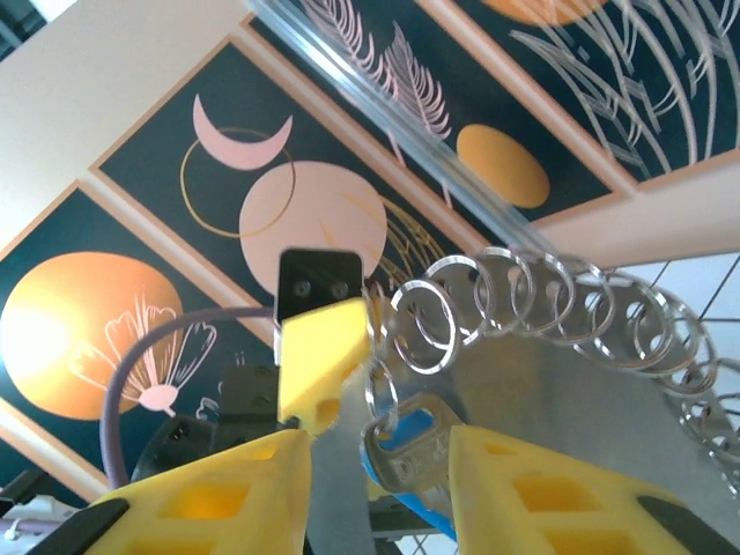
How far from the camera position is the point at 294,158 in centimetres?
78.6

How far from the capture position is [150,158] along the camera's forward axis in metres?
0.74

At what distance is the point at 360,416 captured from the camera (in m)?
0.13

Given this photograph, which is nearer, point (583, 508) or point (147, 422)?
point (583, 508)

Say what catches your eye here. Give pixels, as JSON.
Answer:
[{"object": "blue-headed keys", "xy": [407, 463]}]

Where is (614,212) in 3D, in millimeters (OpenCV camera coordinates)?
(348, -100, 644)

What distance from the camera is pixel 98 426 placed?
69.7 centimetres

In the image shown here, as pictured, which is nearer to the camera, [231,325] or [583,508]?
[583,508]

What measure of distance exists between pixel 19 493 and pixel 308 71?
2.361 ft

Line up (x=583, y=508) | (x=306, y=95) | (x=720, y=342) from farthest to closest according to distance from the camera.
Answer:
(x=306, y=95)
(x=720, y=342)
(x=583, y=508)

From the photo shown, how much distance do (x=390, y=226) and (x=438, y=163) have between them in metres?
0.14

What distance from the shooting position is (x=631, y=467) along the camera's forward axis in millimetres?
117

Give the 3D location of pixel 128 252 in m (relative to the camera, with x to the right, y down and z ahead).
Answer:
(-0.383, -0.047, 0.722)

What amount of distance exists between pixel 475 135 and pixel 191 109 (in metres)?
0.47

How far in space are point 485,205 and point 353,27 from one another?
0.37 m

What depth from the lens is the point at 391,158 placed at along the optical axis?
0.82 metres

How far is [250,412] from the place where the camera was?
0.599 feet

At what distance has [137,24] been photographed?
2.437ft
